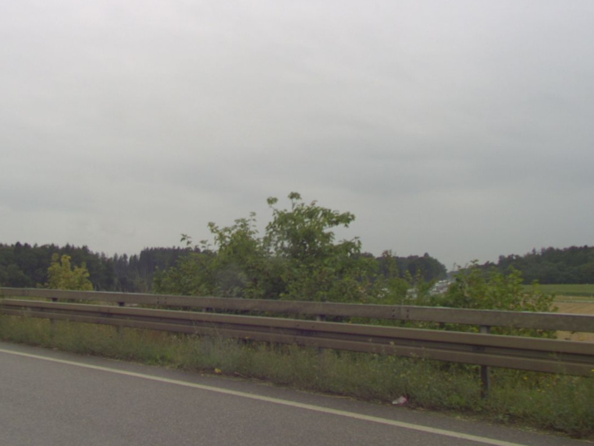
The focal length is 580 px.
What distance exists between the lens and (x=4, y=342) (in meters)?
10.1

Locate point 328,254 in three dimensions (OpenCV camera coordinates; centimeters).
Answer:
(64, 63, 1231)

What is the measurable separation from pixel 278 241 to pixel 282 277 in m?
1.81

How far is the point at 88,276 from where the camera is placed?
19.3 meters

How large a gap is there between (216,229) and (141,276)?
102 inches

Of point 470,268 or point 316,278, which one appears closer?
point 470,268

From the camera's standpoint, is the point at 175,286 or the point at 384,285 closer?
the point at 384,285

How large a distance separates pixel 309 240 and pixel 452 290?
3.12m

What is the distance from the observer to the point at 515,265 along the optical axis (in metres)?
9.46

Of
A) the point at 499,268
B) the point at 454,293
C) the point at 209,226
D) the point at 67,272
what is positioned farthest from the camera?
the point at 67,272

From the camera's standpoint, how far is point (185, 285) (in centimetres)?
1165

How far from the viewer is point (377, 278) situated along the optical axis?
10.9 meters

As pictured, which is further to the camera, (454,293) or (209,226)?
(209,226)

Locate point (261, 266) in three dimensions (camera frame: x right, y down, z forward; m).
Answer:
(-0.72, 0.85, 11.60)

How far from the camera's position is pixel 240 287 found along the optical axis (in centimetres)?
1323

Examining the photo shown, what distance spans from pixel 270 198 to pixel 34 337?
5922 millimetres

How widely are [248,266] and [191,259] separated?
1.29m

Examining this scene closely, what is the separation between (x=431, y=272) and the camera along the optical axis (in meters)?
9.88

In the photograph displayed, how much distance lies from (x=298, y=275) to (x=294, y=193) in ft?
6.53

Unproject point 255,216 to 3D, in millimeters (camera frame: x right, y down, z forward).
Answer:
(-934, -128, 12821)

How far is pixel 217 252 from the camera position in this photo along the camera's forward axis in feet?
46.2

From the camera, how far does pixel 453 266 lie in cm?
960

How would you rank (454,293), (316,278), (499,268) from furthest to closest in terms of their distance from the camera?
(316,278) → (454,293) → (499,268)
